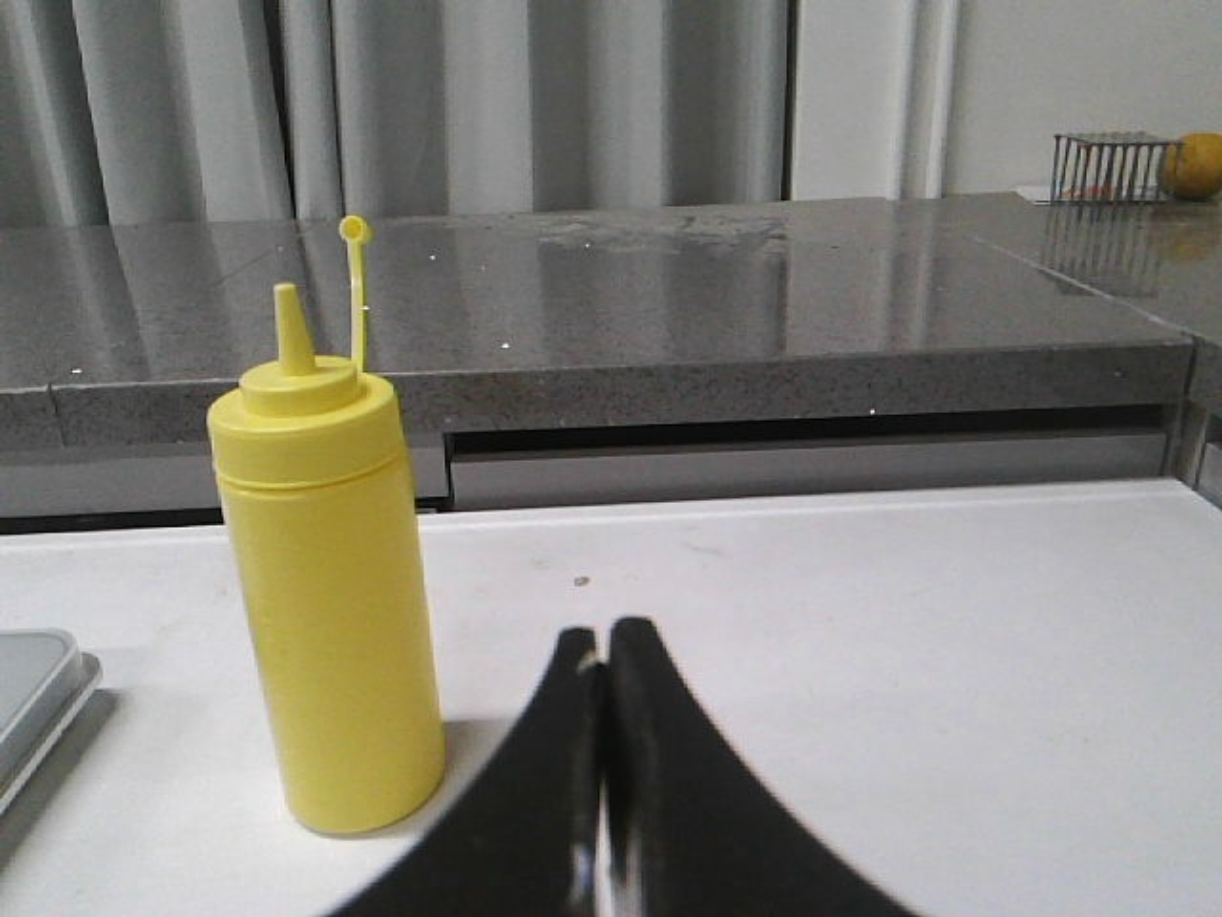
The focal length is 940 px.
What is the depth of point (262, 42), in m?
1.073
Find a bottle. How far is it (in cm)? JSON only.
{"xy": [312, 467], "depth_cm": 30.1}
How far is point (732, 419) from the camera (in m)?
0.577
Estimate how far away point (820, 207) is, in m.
1.077
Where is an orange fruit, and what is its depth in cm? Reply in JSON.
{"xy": [1190, 176], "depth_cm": 101.1}
